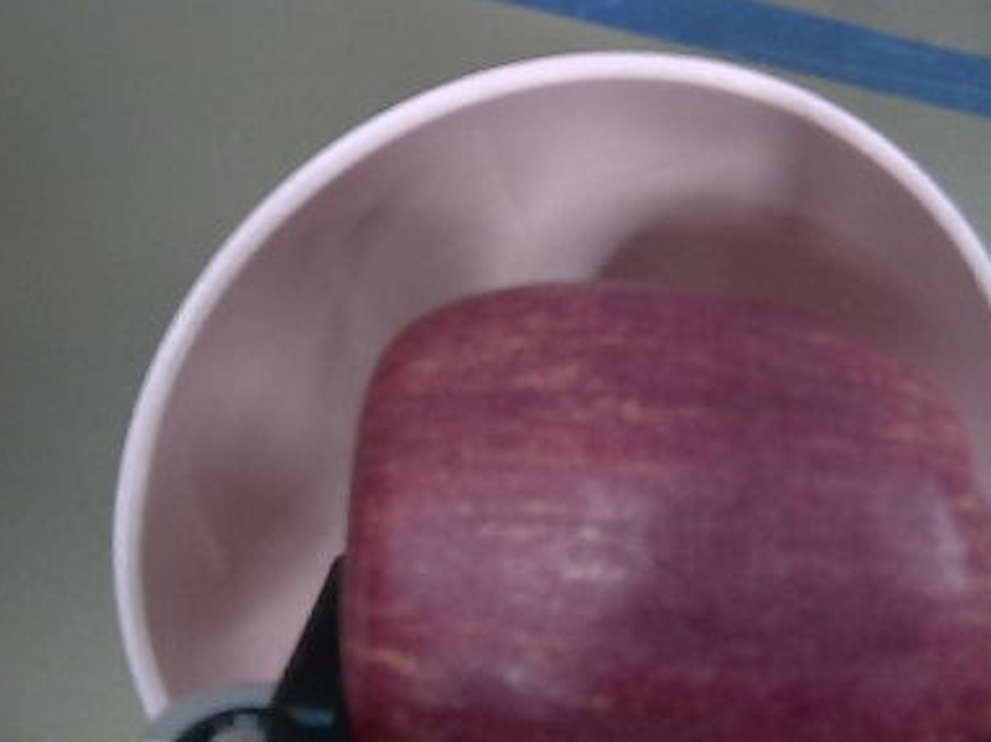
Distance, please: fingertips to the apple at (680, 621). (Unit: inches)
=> 1.7 inches
